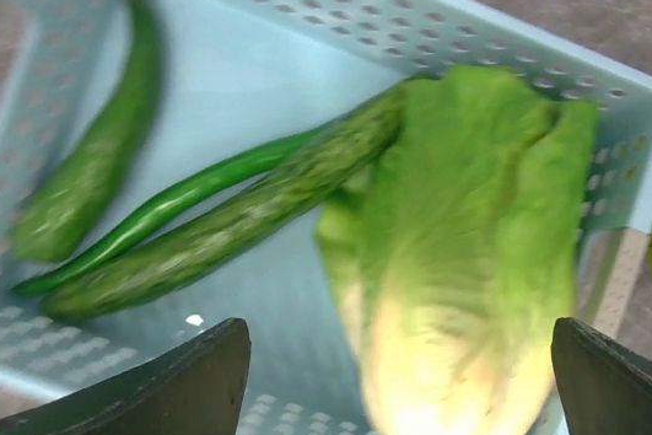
The fingertips would draw even with the basket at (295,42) after a forward move of twenty centimetres.
Measured left/right from the fingertips, the basket sits six centimetres to the left.
